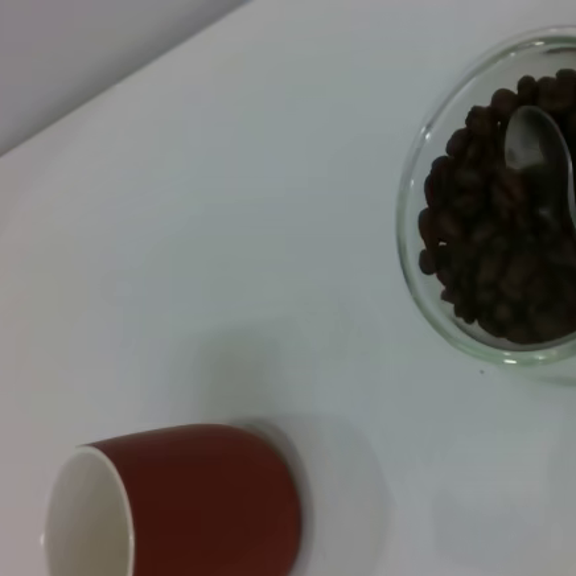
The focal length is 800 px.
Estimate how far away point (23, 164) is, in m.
0.623
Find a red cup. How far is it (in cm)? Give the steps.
Location: (172, 529)
Edges: (44, 549), (300, 512)
Apparent size = √((300 - 44)² + (549 - 512)²) = 259 px
True size ≈ 11.4 cm
Depth = focal length × true size / apparent size = 800 × 11.4 / 259 = 35.2 cm
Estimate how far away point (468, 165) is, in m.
0.228
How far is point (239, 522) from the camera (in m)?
0.344
